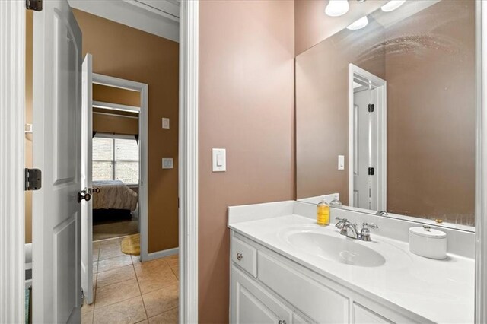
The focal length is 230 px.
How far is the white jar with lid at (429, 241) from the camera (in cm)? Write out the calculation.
Endpoints: (408, 243), (447, 243)
Real size ≈ 14.6 cm
Size in the image = 447 - 408 = 39 px
Distance from the camera = focal length × real size / size in the image = 230 × 14.6 / 39 = 86.1 cm
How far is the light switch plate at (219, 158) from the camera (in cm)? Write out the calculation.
Endpoints: (218, 148), (218, 172)
Real size ≈ 13.4 cm
Size in the image = 172 - 148 = 24 px
Distance from the camera = focal length × real size / size in the image = 230 × 13.4 / 24 = 128.4 cm
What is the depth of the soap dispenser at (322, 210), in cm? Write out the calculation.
Endpoints: (323, 195), (323, 226)
Real size ≈ 17.8 cm
Size in the image = 226 - 195 = 31 px
Distance from the camera = focal length × real size / size in the image = 230 × 17.8 / 31 = 132.1 cm
